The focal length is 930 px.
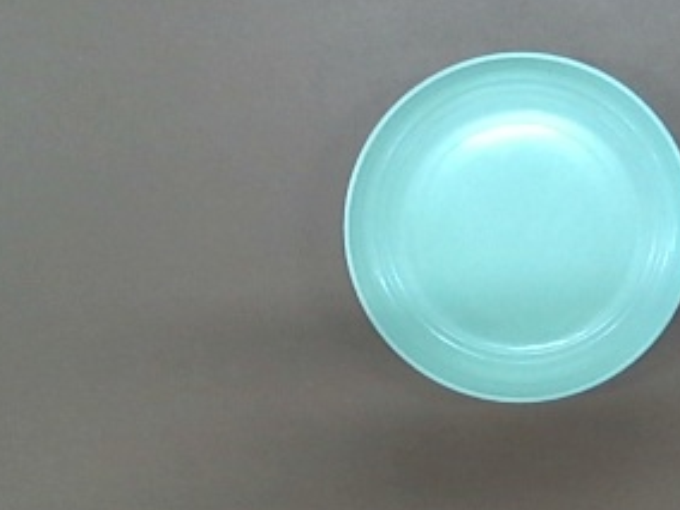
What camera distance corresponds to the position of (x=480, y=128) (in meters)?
0.52

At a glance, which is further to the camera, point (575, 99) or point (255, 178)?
point (255, 178)

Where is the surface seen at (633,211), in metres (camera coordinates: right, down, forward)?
(0.167, -0.025, 0.512)

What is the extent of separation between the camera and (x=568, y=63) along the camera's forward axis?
1.597 ft

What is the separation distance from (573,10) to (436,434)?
26.1 cm

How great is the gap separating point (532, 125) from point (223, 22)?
18.6 cm

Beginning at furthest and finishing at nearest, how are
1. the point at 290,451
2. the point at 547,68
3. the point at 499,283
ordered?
the point at 290,451
the point at 499,283
the point at 547,68

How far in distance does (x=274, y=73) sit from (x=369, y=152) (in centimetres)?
7.7

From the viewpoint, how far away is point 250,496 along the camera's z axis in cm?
58.5

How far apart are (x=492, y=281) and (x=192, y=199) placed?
182 mm

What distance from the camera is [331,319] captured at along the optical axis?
56.1cm

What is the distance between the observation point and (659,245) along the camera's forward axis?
505 millimetres

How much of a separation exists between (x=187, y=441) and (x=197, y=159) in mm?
172

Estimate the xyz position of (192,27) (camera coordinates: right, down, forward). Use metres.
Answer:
(-0.082, -0.131, 0.552)

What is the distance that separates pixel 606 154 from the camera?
1.675ft

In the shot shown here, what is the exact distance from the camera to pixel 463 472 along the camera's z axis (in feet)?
1.83

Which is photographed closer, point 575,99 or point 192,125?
point 575,99

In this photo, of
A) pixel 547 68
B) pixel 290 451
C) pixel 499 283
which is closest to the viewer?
pixel 547 68

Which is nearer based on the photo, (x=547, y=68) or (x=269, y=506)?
(x=547, y=68)

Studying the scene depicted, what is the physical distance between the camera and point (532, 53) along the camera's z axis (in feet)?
1.61

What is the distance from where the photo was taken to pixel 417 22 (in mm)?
528

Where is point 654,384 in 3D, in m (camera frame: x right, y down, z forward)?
(0.186, 0.077, 0.530)

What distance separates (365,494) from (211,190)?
0.672ft
